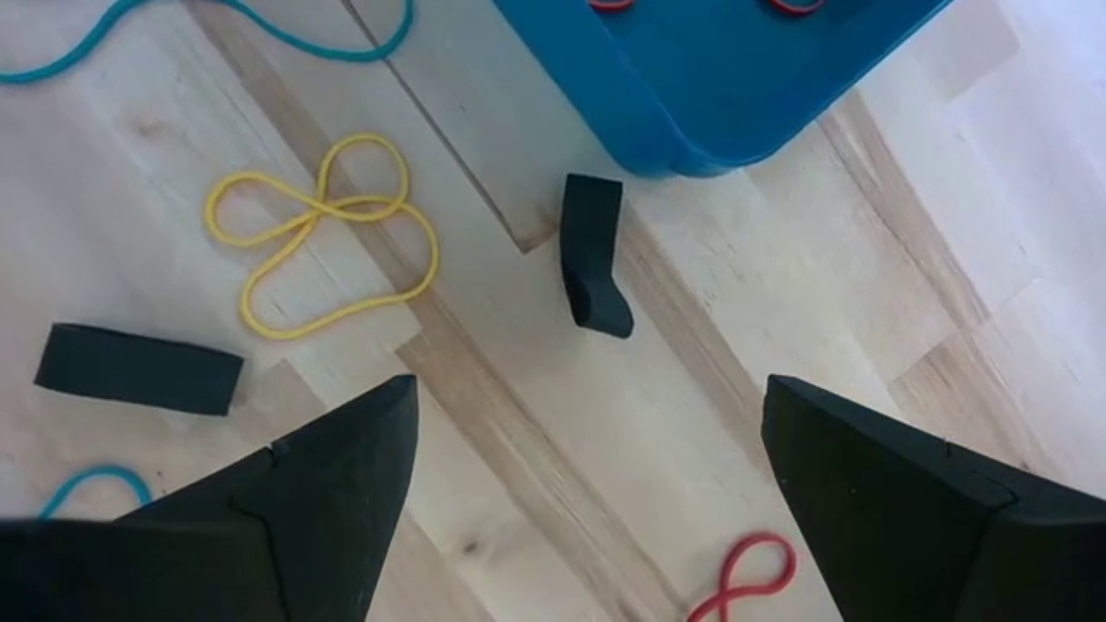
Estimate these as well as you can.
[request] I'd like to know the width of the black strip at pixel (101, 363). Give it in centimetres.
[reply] Around 2.0 centimetres across.
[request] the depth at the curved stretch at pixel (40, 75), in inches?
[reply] It's about 7.1 inches away.
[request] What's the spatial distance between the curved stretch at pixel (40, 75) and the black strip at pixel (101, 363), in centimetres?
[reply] My estimate is 9.6 centimetres.
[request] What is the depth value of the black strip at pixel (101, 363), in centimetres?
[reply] 17.2 centimetres or so.
